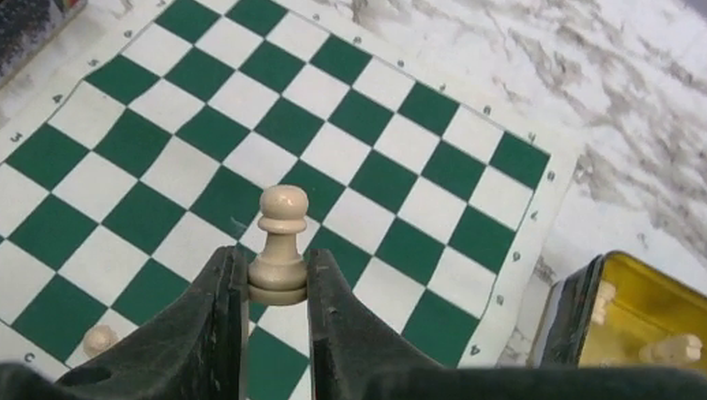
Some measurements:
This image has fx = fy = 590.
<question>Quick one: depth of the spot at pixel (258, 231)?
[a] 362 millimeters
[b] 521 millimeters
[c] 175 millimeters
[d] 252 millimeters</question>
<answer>a</answer>
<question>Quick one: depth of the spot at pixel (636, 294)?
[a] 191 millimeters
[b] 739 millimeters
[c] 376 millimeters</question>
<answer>c</answer>
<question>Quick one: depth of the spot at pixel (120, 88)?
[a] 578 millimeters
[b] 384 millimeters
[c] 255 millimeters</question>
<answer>b</answer>
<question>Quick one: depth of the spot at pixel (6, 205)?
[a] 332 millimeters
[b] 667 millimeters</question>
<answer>a</answer>
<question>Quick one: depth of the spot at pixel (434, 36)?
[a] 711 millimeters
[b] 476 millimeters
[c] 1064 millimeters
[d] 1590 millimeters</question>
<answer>b</answer>
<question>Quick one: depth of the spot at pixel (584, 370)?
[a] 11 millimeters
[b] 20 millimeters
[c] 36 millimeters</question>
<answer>c</answer>
